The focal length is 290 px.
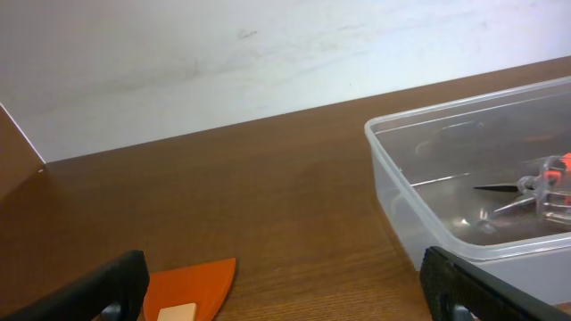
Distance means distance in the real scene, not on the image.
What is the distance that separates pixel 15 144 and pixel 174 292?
565mm

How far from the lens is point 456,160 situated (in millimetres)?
341

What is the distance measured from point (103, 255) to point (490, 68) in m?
0.759

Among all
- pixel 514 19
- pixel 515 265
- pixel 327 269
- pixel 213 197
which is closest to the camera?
pixel 515 265

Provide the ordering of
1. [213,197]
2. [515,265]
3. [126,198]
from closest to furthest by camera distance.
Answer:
[515,265]
[213,197]
[126,198]

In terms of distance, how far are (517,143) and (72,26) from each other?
710mm

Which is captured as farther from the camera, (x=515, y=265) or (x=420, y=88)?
(x=420, y=88)

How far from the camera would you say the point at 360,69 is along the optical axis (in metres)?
0.580

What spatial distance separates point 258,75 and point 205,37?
0.117 meters

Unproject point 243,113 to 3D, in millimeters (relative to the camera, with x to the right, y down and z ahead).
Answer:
(-92, -100, 608)

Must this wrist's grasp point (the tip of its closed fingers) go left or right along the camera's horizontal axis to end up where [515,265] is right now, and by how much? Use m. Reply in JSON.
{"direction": "right", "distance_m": 0.143}

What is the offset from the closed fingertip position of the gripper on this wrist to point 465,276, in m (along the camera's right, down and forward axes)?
(0.046, -0.004, -0.022)

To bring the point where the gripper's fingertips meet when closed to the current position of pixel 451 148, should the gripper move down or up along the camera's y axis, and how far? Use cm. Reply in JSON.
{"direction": "up", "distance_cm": 4.8}

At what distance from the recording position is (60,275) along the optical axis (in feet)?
1.123

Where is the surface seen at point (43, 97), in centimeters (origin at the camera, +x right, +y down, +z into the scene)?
(-48.3, -12.6, 56.7)

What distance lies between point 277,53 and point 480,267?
485 mm

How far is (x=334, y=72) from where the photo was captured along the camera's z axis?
0.580m

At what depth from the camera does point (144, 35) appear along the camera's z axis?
52.4 centimetres

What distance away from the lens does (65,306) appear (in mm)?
61

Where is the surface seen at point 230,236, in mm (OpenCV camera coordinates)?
(-67, 89, 343)

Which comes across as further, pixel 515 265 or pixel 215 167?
pixel 215 167

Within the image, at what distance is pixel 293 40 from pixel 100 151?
477 mm

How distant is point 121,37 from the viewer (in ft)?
1.721

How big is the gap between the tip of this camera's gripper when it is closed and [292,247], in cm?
22.5

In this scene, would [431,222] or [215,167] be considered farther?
[215,167]

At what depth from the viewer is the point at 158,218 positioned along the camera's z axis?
15.71 inches

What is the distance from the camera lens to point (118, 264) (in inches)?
3.15
